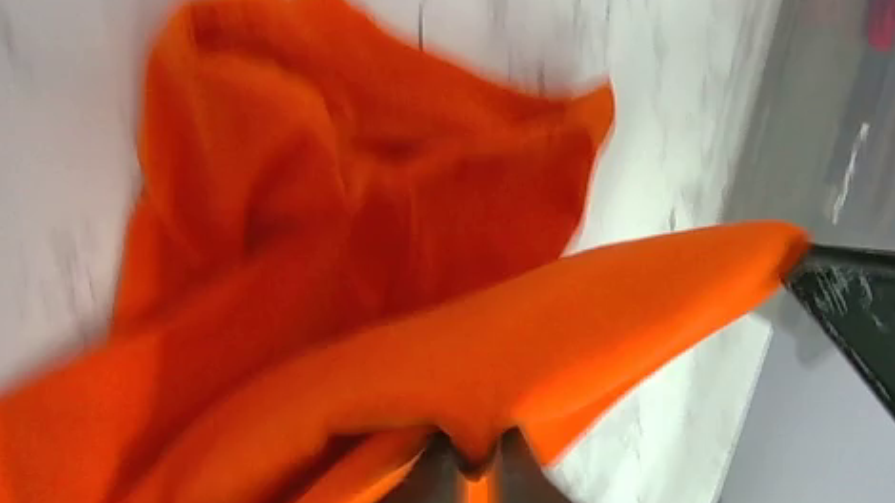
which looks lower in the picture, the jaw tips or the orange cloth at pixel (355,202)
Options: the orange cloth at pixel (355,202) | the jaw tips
the jaw tips
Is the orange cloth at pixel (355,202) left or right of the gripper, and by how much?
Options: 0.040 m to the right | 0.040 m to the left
0.040 m to the left
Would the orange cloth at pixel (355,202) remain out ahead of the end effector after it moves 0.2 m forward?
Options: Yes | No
No
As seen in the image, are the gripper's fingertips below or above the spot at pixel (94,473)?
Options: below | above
above
